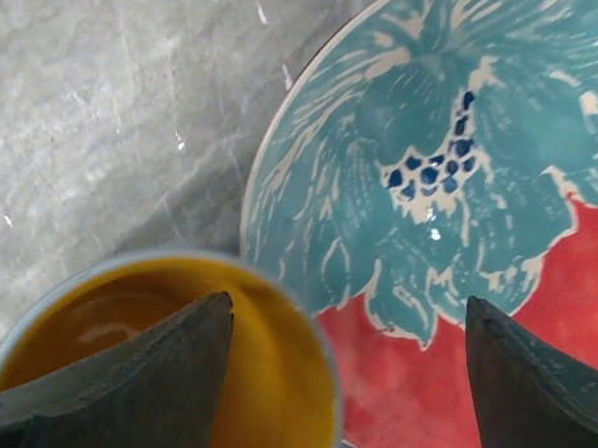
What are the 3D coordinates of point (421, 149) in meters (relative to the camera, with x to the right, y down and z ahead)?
(0.047, -0.029, 0.213)

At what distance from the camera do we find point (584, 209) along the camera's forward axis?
0.222 m

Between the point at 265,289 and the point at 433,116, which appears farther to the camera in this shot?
the point at 433,116

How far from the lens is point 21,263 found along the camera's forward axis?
0.245m

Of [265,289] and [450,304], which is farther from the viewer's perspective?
[450,304]

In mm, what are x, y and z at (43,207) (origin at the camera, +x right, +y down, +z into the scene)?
(-101, -6, 238)

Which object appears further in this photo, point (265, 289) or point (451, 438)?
point (451, 438)

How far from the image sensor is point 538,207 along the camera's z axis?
0.725 ft

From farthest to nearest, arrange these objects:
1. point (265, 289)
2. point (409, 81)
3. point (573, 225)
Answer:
point (573, 225), point (409, 81), point (265, 289)

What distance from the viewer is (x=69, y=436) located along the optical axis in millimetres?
72

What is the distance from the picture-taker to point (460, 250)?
0.740 ft

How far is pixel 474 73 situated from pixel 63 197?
0.551ft

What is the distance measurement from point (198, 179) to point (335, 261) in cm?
6.5

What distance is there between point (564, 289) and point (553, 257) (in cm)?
1.7

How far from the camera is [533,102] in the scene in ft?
0.682

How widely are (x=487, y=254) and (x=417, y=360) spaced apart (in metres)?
0.055

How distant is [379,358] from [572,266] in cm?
9.2

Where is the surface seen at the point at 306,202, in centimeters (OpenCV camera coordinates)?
(0.4, -0.8, 21.1)

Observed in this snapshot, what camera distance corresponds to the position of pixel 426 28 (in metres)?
0.191

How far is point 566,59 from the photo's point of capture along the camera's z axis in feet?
0.658

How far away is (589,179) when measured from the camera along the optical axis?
218mm

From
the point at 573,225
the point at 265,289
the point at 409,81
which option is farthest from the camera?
the point at 573,225

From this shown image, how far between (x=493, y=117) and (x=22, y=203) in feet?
0.616
